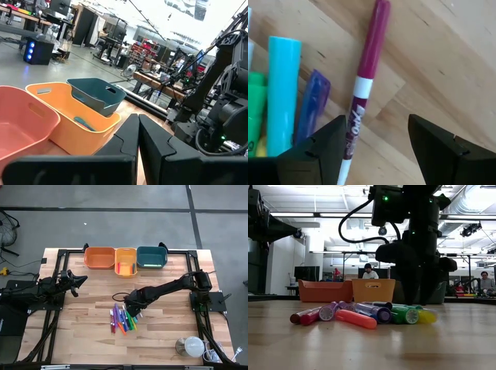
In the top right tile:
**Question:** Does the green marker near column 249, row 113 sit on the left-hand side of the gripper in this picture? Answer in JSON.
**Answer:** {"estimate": true}

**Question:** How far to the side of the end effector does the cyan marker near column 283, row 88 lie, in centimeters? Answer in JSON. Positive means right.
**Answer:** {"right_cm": -5.9}

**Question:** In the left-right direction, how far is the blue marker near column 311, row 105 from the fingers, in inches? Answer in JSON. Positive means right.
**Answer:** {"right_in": -1.8}

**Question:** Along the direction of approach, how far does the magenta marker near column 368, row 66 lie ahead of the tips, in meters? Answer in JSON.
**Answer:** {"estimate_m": 0.010}

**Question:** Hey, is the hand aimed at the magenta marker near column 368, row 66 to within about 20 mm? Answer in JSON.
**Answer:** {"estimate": false}

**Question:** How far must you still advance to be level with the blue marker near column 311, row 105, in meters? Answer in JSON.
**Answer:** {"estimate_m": 0.005}

